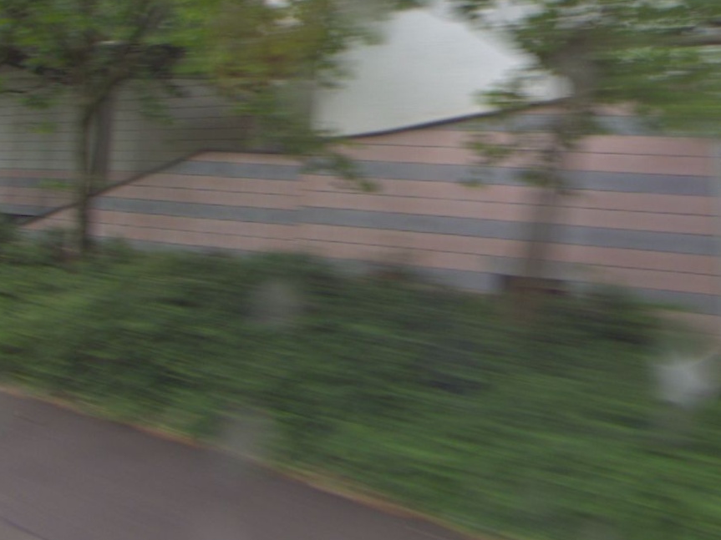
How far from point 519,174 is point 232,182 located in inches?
238

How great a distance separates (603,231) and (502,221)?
1523 mm

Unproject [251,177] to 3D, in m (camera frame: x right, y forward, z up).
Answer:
(-1.86, 15.56, 1.59)

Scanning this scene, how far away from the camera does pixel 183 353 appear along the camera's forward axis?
6.67 meters

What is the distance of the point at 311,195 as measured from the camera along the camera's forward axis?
1370 centimetres

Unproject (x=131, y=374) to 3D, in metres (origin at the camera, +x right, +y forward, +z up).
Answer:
(-1.71, 6.84, -0.78)

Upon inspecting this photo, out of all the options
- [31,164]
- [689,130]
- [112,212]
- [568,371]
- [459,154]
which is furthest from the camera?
[31,164]

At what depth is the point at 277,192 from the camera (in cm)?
1524

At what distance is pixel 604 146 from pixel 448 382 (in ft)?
21.9

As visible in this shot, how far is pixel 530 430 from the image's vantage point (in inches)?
191

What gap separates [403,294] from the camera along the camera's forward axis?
22.1 ft

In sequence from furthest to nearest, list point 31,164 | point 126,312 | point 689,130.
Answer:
point 31,164
point 126,312
point 689,130

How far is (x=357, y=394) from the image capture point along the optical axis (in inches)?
218

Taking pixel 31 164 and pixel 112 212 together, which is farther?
pixel 31 164

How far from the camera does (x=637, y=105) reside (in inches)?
192

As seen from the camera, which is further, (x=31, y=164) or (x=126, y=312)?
(x=31, y=164)

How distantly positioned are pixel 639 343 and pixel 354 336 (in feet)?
9.49

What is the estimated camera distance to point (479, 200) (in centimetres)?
1206

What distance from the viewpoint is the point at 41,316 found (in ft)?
25.7

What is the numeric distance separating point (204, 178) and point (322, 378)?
10939 millimetres

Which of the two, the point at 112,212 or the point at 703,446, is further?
the point at 112,212

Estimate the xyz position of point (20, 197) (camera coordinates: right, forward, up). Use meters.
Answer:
(-9.43, 26.22, 1.97)

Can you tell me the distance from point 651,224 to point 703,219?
2.35ft
